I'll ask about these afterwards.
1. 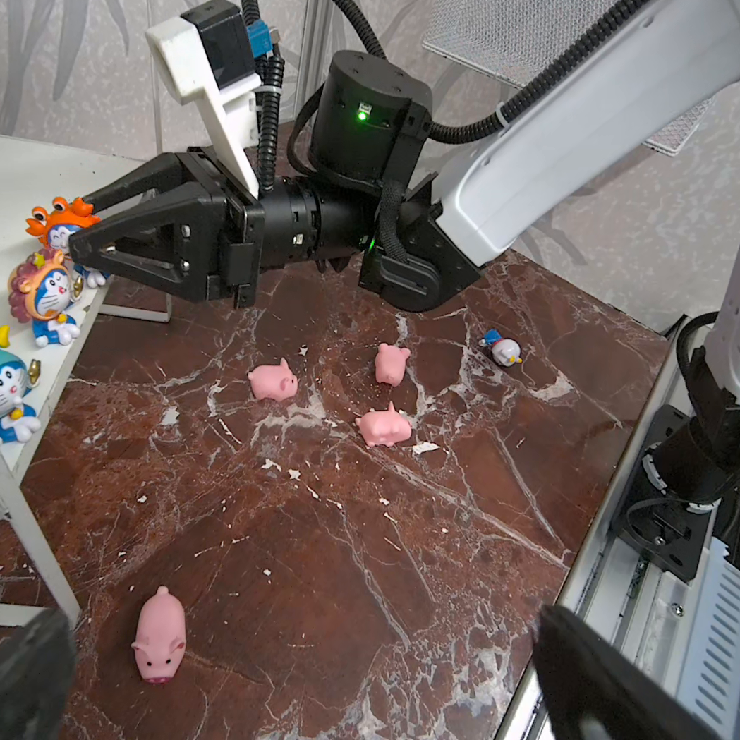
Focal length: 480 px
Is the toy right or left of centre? left
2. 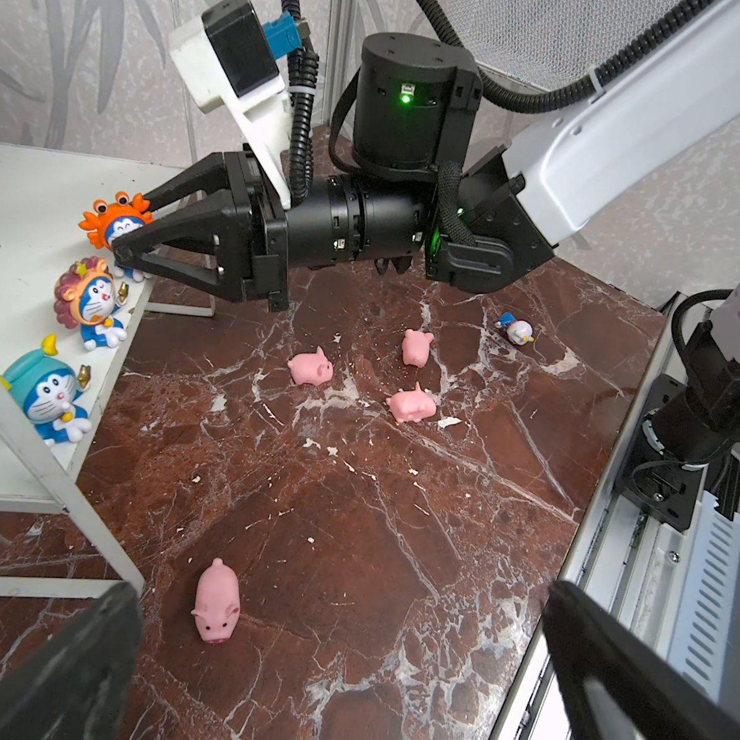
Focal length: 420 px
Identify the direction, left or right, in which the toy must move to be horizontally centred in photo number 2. right
